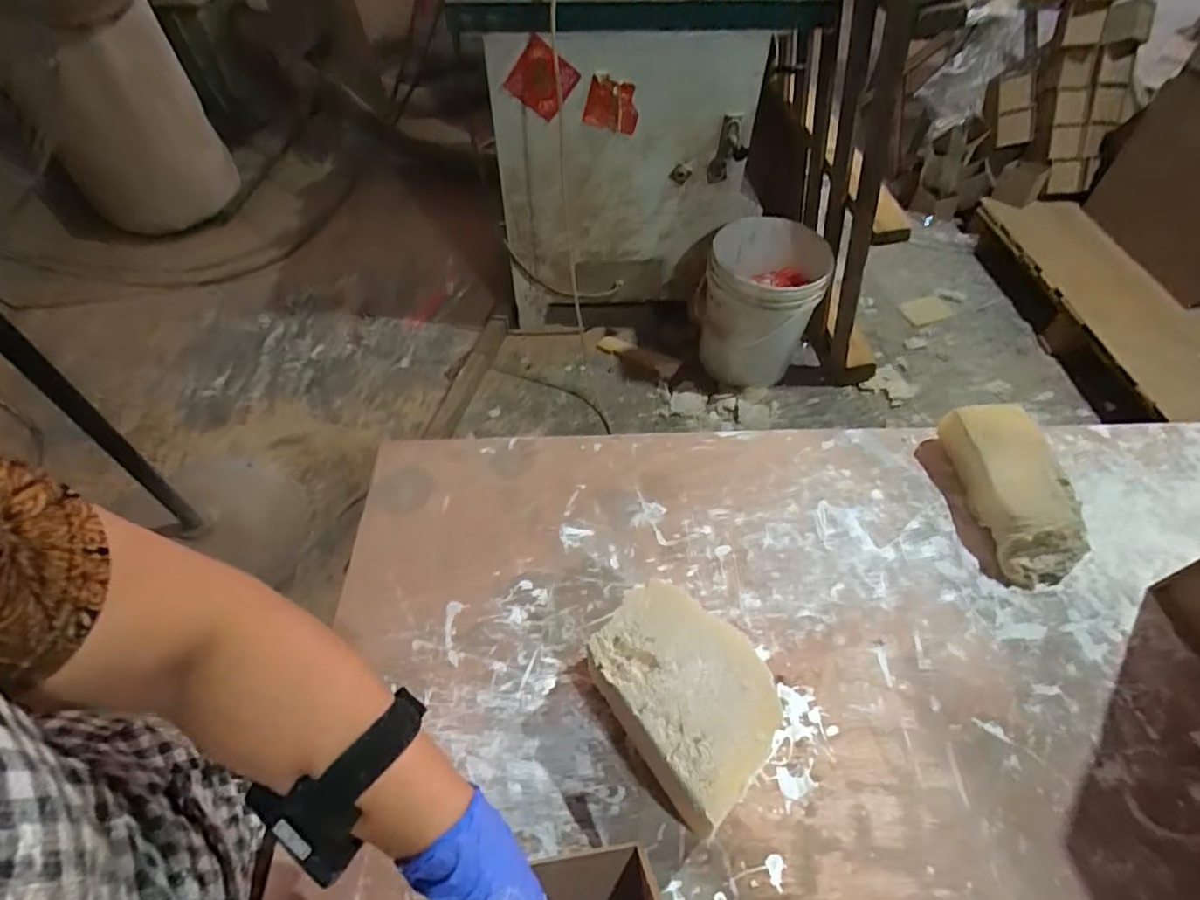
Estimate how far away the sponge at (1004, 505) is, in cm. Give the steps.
Endpoints: (971, 405), (1060, 582)
True span ≈ 19.6 cm
Span in the image = sqrt((1060 - 971)^2 + (582 - 405)^2) = 198 px
Focal length ≈ 580 px
Depth = focal length * true span / span in the image = 580 * 19.6 / 198 = 57.4 cm
